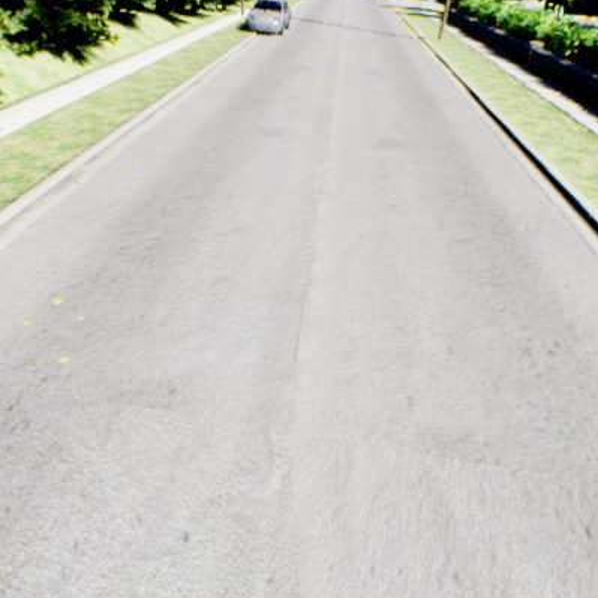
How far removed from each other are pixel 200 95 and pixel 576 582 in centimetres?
1295

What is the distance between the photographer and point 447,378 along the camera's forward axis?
16.2 ft

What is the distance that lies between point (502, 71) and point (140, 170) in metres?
16.2

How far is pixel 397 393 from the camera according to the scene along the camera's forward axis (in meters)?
4.72

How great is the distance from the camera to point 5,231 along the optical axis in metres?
6.35

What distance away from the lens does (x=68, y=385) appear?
4380mm

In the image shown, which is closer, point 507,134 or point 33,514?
point 33,514

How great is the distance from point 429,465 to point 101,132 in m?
8.90

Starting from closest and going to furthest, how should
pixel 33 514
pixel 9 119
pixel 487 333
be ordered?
pixel 33 514, pixel 487 333, pixel 9 119

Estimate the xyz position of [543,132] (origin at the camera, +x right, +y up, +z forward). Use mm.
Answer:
(5951, 4143, 11754)

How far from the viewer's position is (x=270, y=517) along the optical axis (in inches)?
144

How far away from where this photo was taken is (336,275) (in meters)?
6.19

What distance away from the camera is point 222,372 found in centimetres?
470

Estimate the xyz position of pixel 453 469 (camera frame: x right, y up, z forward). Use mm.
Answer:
(1204, -1313, 4158)

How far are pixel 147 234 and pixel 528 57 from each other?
19.7 metres

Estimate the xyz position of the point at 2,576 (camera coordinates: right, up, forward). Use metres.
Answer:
(-1.88, -1.72, 3.17)

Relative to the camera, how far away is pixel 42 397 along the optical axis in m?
4.26

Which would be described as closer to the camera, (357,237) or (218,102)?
(357,237)

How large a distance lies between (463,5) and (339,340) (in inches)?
1447

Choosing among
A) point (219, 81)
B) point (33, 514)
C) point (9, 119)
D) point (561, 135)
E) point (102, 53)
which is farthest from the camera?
point (102, 53)

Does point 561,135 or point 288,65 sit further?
point 288,65

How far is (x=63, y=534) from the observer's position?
11.2 ft

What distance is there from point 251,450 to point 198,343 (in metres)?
1.34
